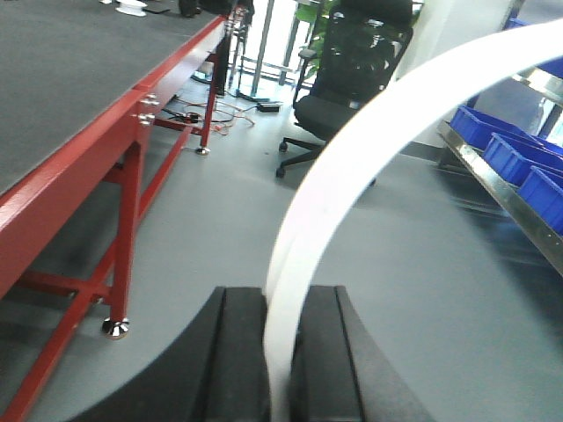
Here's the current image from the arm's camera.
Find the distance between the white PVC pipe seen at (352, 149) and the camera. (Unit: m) roughly 0.09 m
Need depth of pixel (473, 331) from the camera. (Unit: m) roughly 1.66 m
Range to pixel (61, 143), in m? roughly 0.67 m
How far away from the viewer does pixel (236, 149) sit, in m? roughly 2.49 m
